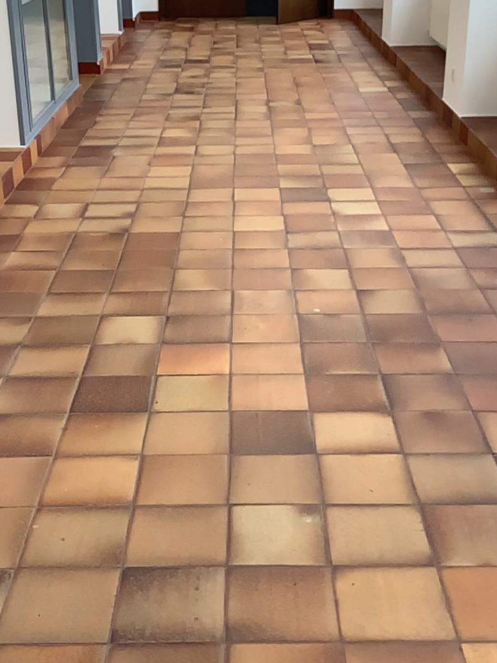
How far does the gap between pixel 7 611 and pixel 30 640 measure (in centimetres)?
11

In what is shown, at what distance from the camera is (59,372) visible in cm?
330

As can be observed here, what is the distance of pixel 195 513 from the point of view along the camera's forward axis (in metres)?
2.57

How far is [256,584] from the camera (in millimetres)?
2307

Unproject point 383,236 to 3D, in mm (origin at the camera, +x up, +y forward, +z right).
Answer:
(434, 4550, 617)

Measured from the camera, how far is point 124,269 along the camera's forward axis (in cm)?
419

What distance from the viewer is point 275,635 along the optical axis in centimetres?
215

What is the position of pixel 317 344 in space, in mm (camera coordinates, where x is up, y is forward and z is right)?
(-46, 3499, 242)

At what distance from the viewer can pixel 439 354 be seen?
3.44m

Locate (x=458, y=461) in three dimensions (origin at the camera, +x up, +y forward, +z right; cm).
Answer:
(-36, 280, 59)

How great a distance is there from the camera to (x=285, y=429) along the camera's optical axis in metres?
2.96

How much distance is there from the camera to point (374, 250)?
4.38 metres

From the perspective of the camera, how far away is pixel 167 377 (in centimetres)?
326
